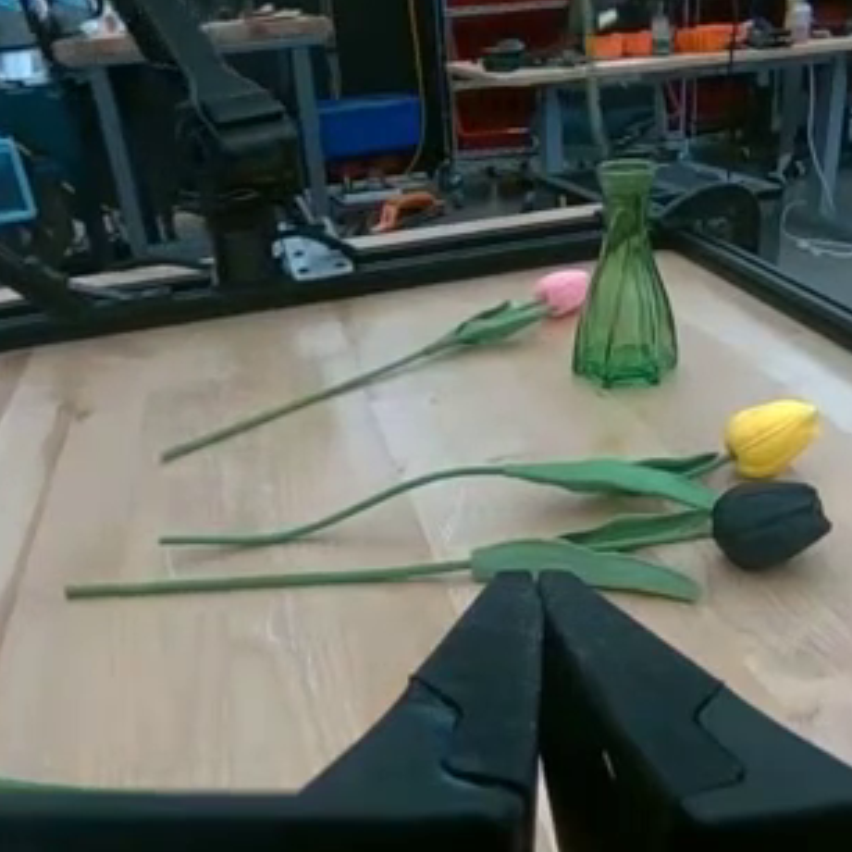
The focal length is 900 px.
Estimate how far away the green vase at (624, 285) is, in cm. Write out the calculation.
True span ≈ 13.0 cm
Edges: (624, 159), (624, 384)
Apparent span = 384 − 159 = 225 px
Depth = focal length × true span ÷ apparent span = 900 × 13.0 ÷ 225 = 52.0 cm
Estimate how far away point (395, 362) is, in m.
0.611
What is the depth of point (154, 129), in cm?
271.1
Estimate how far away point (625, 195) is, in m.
0.504
